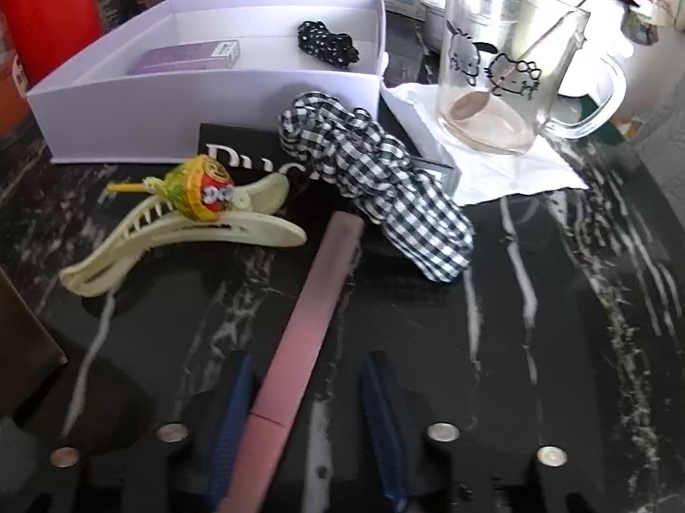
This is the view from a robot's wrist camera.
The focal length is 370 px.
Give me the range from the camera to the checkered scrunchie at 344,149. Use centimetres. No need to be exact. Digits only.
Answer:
13
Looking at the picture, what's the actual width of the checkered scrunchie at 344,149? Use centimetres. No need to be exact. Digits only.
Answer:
3
